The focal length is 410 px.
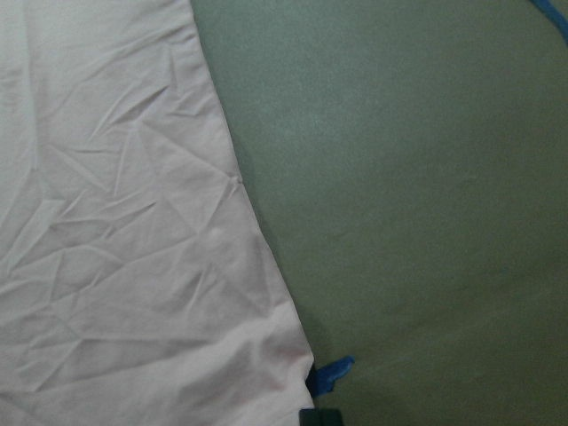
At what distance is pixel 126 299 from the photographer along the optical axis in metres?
0.208

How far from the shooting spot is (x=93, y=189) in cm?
23.3

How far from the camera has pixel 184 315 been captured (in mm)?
201

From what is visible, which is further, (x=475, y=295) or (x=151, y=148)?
(x=151, y=148)

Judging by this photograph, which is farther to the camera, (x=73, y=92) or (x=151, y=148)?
(x=73, y=92)

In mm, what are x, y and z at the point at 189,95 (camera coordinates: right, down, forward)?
(-57, -70, 245)

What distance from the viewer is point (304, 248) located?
204 mm

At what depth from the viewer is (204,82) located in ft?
0.812

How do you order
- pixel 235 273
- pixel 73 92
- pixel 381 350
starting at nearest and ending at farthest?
pixel 381 350 < pixel 235 273 < pixel 73 92

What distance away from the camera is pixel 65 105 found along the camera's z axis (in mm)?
256

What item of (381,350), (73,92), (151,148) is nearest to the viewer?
(381,350)

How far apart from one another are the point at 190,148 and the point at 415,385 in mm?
166

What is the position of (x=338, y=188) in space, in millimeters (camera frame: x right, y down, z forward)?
(28, -12, 213)

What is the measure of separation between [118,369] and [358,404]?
114 mm

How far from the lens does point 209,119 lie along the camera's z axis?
0.780 ft

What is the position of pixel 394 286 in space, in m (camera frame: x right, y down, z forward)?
(0.051, 0.035, 0.192)

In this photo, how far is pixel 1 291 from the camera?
8.64 inches

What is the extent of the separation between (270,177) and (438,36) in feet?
0.420

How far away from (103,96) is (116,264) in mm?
110

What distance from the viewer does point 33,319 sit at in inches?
8.34

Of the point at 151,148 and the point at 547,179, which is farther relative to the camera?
the point at 151,148

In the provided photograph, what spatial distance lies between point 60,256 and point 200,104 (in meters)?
0.115

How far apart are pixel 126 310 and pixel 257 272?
6.9cm
